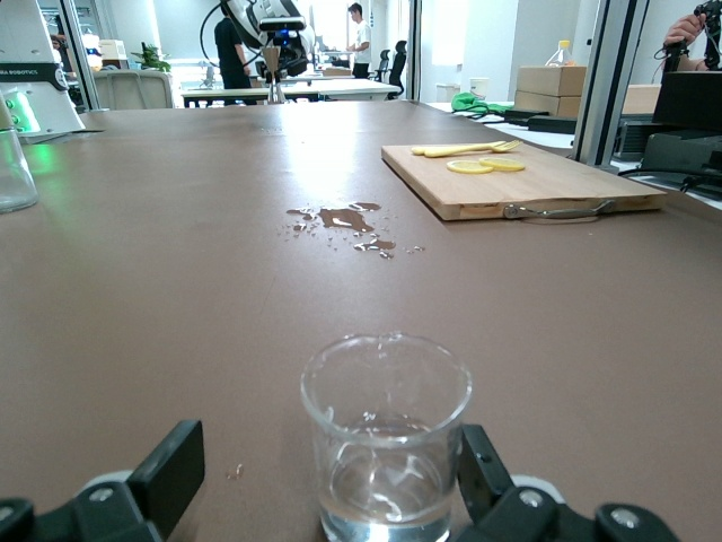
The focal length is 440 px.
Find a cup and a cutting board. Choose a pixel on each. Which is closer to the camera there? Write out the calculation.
Cup: pixel (385, 398), depth ≈ 19.3 cm
Cutting board: pixel (555, 183), depth ≈ 48.1 cm
Compare the depths: 19.3 < 48.1
Answer: cup
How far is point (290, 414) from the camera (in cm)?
19.4
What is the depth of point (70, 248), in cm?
37.5
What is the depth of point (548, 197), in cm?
43.4
